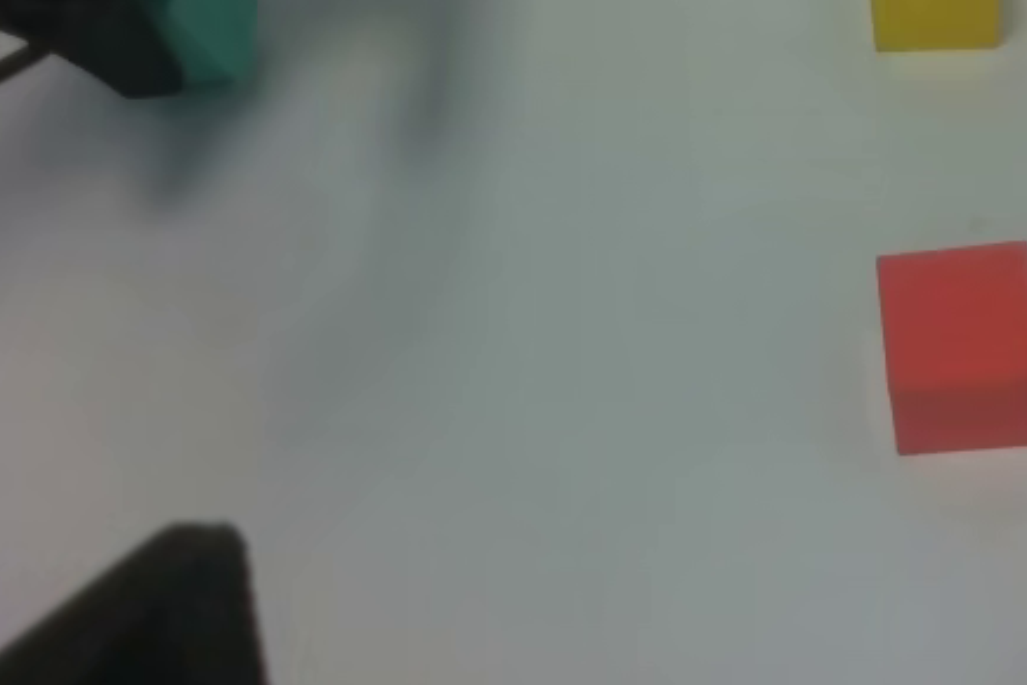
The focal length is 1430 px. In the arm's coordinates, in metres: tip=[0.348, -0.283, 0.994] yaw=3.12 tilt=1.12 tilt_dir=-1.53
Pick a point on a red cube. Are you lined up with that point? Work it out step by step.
Red cube: pixel (966, 346)
Going straight down, the gripper lands: below the image
Error right in the image: about 0.045 m
Error up in the image: about 0.157 m
Image right, in the arm's axes = (cos(yaw), sin(yaw)) = (cos(3.12), sin(3.12)) = (-1.000, 0.022)
Image up, in the arm's axes = (-sin(yaw), cos(yaw)) = (-0.022, -1.000)
Move = error right * image right + error up * image up = 0.045 * (-1.000, 0.022) + 0.157 * (-0.022, -1.000) = (-0.048, -0.156) m
New position = tip + move = (0.348, -0.283) + (-0.048, -0.156) = (0.300, -0.439) m
Distance to move = sqrt((-0.048)^2 + (-0.156)^2) = 0.163 m
Lined up (within 0.02 m)? 0.163 >= 0.02, so no
